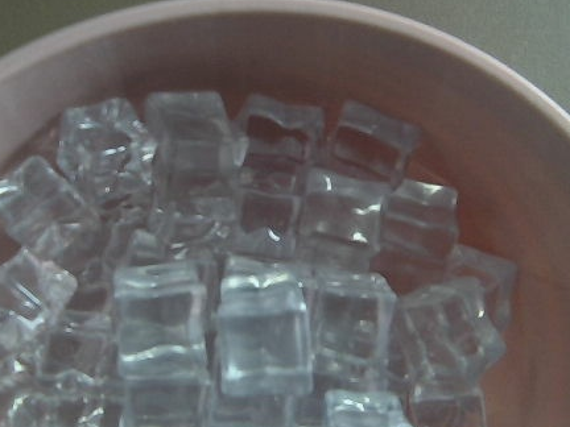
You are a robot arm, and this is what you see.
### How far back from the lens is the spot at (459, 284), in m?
0.176 m

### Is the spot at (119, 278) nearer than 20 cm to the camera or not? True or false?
true

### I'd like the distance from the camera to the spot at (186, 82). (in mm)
152 mm

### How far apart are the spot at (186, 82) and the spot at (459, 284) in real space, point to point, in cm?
9.5 cm

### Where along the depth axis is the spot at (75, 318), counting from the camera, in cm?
16.4 cm

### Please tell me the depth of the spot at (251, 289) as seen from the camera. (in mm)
159 mm

